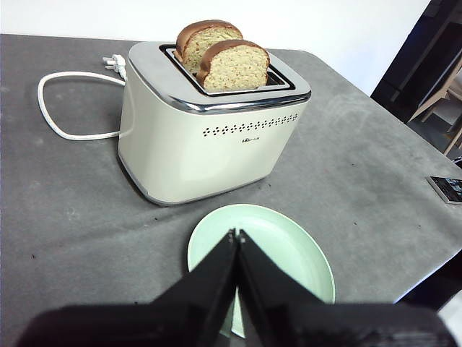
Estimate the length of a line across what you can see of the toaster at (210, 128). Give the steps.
Real size ≈ 24.3 cm
Opposite edges: (121, 119), (288, 136)
Apparent size = sqrt((288 - 121)^2 + (136 - 119)^2) = 168 px
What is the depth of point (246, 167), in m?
0.49
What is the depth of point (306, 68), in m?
1.07
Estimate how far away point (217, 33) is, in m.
0.43
